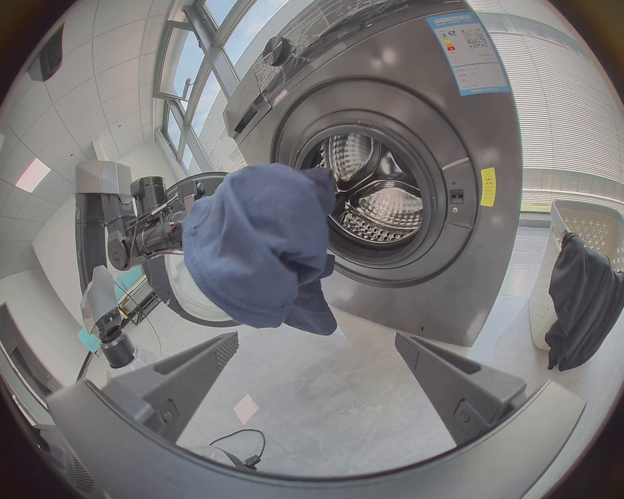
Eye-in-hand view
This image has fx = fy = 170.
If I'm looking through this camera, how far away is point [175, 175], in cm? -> 256.2 cm
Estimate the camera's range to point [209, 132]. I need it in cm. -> 158.6 cm
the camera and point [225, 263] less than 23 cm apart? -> Yes
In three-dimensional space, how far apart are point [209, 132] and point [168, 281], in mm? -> 2108 mm
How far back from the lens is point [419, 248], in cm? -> 28.8 cm
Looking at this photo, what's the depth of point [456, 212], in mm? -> 207 mm
